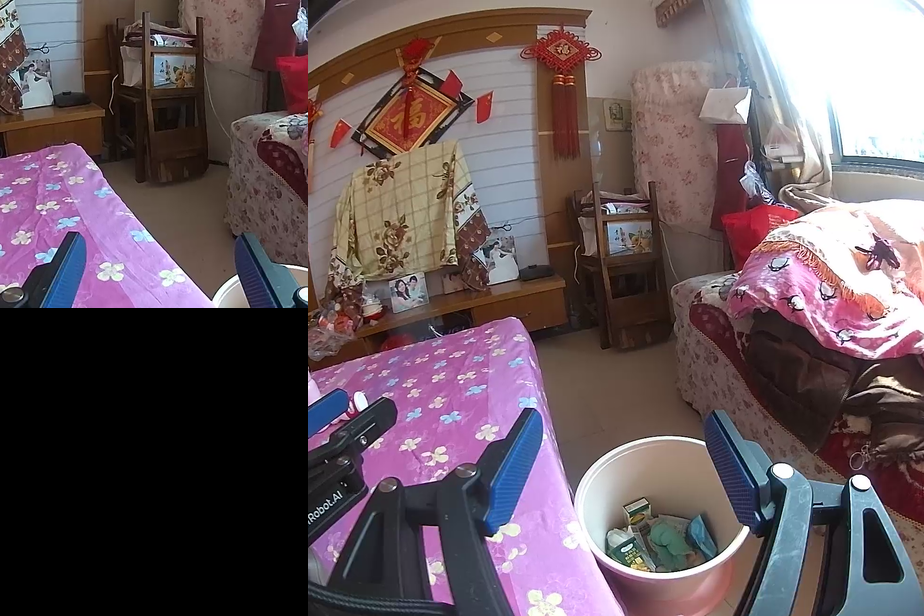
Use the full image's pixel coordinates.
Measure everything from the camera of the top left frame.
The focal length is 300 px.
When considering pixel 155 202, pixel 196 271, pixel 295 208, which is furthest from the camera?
pixel 155 202

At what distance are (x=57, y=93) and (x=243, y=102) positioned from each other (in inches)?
44.59

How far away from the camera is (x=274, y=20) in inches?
52.85

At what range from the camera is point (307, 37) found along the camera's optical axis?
45.60 inches

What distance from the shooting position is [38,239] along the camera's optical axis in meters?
0.428

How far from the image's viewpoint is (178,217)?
1.304 m

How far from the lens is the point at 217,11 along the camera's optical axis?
5.201 ft

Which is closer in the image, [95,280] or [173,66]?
[95,280]

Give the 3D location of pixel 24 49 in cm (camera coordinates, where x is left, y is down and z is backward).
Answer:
(70.7, -57.2, -142.7)

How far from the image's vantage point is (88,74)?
1779 millimetres

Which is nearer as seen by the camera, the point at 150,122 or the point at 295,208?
the point at 295,208

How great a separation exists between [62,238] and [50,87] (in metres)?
1.421

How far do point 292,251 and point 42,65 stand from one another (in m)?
1.608

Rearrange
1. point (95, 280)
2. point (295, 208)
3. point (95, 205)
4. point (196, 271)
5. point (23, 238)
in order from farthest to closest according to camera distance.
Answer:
1. point (196, 271)
2. point (295, 208)
3. point (95, 205)
4. point (23, 238)
5. point (95, 280)

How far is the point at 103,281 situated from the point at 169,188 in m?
1.238

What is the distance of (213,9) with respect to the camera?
5.213 feet

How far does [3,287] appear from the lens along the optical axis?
0.321 meters

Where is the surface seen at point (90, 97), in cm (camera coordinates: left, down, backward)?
(40.4, -35.6, -182.3)

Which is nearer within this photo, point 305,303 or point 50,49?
point 305,303

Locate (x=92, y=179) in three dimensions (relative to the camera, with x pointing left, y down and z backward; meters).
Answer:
(0.137, 0.056, -0.645)

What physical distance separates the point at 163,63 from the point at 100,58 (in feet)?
1.630

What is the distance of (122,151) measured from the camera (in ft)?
6.320

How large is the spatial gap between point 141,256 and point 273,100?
1496 mm
